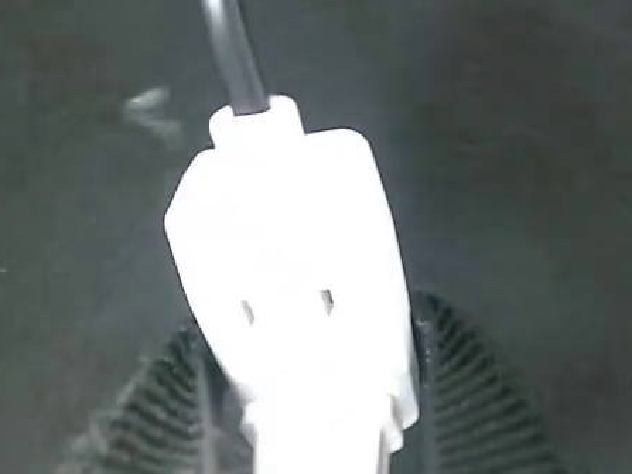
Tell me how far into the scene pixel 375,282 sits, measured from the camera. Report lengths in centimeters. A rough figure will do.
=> Looks like 11 cm.
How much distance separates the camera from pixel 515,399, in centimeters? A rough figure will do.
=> Somewhere near 10 cm.
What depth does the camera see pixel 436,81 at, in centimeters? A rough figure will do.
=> Somewhere near 15 cm.
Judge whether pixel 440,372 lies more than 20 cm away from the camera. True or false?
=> false
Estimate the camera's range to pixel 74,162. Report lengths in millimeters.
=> Roughly 160 mm from the viewpoint.
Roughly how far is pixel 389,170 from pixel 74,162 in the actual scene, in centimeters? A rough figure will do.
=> Estimated: 8 cm.
